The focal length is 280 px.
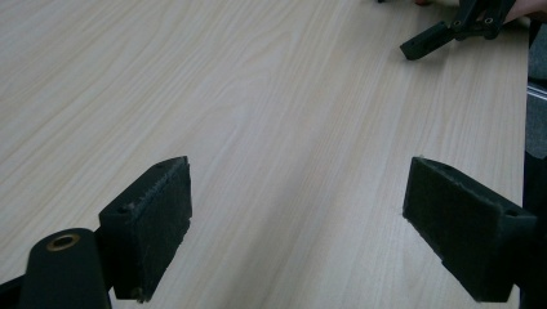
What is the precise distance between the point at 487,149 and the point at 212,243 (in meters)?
0.237

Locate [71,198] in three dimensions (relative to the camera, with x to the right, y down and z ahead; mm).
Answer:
(-145, 32, 200)

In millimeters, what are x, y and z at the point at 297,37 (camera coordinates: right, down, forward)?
(24, -121, 289)

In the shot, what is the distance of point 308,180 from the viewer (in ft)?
0.706

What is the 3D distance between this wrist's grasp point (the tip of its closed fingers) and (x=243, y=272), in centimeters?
10.3

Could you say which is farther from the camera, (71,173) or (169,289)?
(71,173)

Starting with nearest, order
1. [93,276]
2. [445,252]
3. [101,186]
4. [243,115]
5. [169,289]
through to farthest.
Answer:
[93,276] → [445,252] → [169,289] → [101,186] → [243,115]

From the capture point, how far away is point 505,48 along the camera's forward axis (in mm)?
297

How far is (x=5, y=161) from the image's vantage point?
0.692ft

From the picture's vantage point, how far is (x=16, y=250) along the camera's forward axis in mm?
183

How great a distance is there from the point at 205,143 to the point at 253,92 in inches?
2.58

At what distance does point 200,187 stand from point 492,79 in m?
0.296

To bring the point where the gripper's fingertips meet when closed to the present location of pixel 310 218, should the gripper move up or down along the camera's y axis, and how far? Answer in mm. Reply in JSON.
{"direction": "down", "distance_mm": 38}

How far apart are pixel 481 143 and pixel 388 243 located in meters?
0.129

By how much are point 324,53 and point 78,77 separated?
0.232m

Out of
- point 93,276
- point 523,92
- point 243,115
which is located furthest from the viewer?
point 523,92

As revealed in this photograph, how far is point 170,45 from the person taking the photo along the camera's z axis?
0.903ft

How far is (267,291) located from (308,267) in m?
0.031

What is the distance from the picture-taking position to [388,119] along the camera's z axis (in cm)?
24.6

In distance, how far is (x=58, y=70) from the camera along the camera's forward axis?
10.06 inches

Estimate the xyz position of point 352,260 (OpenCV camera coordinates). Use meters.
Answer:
(0.054, 0.072, 0.190)

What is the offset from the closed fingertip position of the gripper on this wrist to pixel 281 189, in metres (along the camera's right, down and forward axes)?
(-0.003, 0.019, 0.097)

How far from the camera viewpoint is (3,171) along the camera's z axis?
20.7 centimetres

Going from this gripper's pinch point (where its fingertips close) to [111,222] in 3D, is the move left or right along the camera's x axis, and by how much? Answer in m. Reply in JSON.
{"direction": "left", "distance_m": 0.045}

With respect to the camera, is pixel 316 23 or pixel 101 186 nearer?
pixel 101 186

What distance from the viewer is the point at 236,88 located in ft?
0.832

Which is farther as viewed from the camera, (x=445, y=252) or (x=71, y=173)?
(x=71, y=173)
